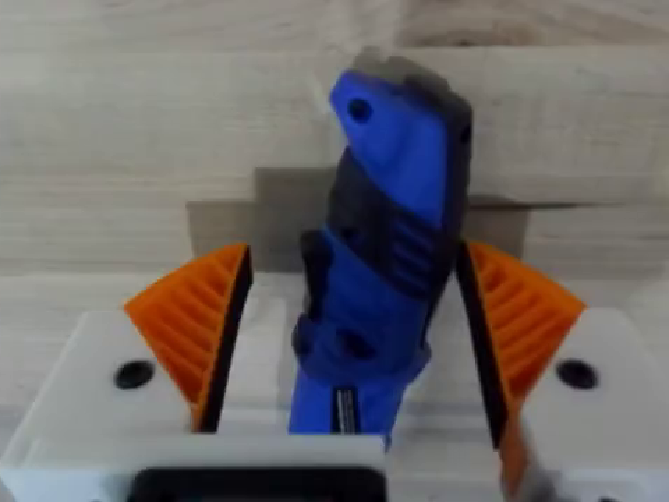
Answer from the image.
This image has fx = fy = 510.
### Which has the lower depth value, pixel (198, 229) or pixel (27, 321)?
pixel (198, 229)

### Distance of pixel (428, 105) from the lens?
17.6 cm

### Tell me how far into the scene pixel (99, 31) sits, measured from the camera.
17.1 cm

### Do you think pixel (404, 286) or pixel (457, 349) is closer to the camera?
pixel (404, 286)

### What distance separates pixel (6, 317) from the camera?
24.0 cm

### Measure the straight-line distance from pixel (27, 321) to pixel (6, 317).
1.0 cm

